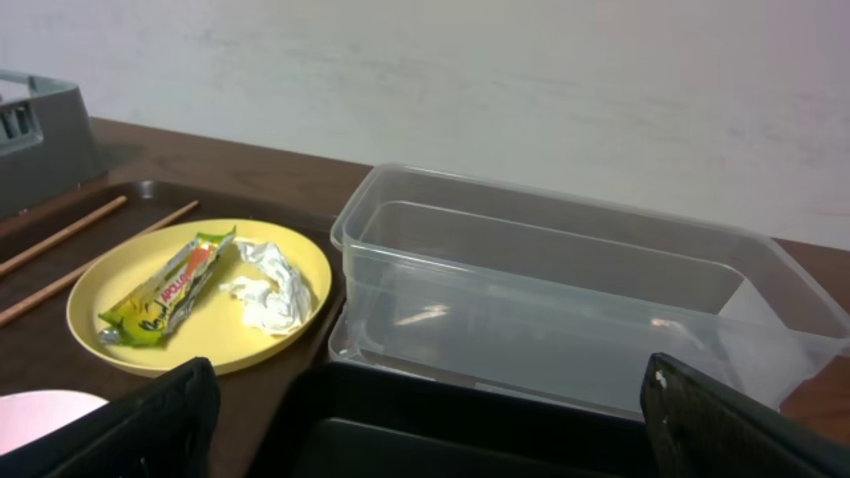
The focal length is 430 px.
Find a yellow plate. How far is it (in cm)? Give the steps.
Pixel: (214, 337)
Endpoints: (67, 302), (329, 292)
Span in pixels = √((329 − 67)² + (302 − 292)²) = 262 px
Real span ≈ 18.3 cm
Depth = focal length × real span / span in pixels = 430 × 18.3 / 262 = 30.0 cm
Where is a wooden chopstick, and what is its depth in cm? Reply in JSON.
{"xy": [67, 280], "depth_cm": 34.0}
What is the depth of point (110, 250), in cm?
38.4
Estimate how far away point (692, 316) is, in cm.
24.2
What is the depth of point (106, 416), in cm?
7.0
